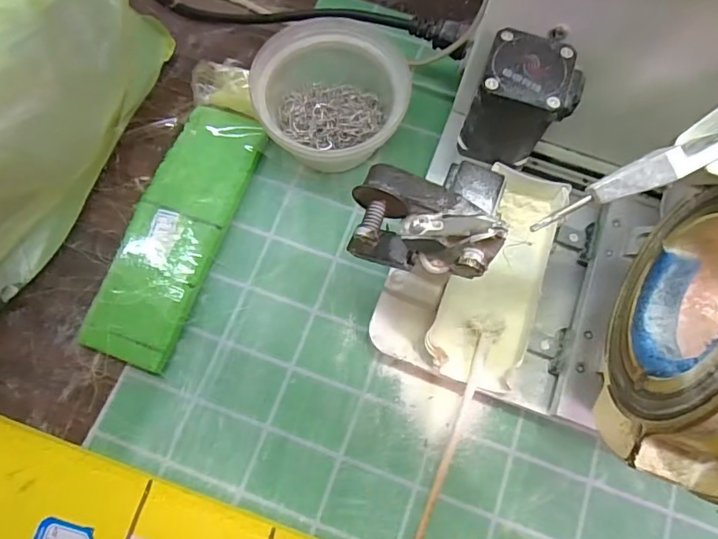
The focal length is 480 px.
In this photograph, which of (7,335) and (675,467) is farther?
(7,335)

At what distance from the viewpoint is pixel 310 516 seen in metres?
0.28

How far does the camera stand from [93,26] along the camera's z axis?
0.929ft

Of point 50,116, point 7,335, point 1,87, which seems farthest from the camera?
point 7,335

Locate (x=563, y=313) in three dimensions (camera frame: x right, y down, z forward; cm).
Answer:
(12.6, 2.7, 29.8)

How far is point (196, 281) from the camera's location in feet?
1.01

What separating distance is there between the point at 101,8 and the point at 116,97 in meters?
0.05

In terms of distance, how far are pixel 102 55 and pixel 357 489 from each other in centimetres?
29.8

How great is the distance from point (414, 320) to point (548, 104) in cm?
13.7

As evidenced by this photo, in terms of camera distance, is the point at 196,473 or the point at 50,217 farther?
the point at 50,217

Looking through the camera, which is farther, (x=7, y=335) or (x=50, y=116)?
(x=7, y=335)

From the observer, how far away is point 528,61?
0.790 feet

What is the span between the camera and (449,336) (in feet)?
0.94

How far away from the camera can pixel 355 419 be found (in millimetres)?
293

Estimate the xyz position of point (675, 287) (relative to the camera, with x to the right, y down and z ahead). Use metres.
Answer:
(0.124, 0.007, 0.191)

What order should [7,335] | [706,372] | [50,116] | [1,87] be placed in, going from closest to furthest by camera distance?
[706,372], [1,87], [50,116], [7,335]

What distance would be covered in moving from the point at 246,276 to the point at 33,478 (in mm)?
165

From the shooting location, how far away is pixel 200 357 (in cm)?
30.3

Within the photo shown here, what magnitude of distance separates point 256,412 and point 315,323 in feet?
0.22

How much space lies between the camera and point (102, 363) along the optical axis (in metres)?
0.30

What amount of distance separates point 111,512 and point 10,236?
0.18 meters

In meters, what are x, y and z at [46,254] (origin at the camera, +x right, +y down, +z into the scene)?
(-0.205, -0.010, 0.313)

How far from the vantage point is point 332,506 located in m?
0.28
